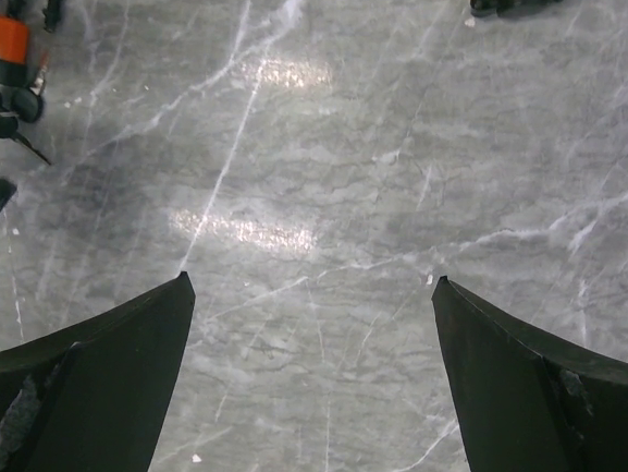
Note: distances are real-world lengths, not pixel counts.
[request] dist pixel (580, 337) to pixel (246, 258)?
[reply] 22.5 cm
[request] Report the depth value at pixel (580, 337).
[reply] 26.3 cm
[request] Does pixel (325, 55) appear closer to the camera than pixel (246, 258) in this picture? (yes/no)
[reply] yes
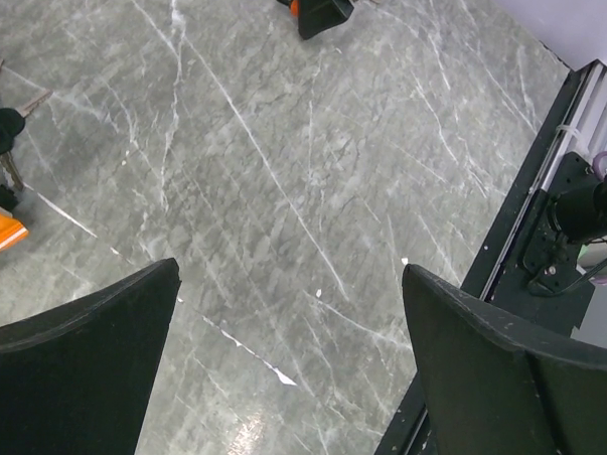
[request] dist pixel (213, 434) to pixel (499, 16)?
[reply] 65.5 cm
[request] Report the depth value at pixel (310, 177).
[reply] 42.5 cm
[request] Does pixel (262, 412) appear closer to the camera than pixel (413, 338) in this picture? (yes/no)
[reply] no
